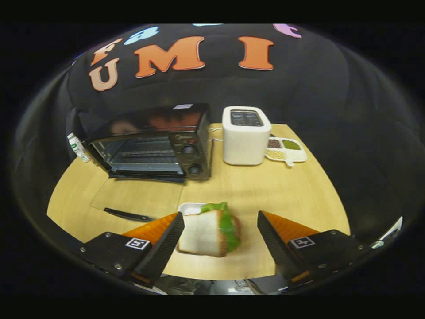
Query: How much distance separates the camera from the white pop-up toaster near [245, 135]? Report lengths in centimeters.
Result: 34.9
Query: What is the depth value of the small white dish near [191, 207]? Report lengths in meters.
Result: 0.305
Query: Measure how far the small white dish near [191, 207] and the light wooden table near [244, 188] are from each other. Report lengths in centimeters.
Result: 15.4
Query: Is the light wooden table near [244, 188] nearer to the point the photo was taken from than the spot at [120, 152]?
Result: yes
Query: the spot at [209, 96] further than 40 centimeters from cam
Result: yes
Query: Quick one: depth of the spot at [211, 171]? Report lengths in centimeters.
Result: 42.5
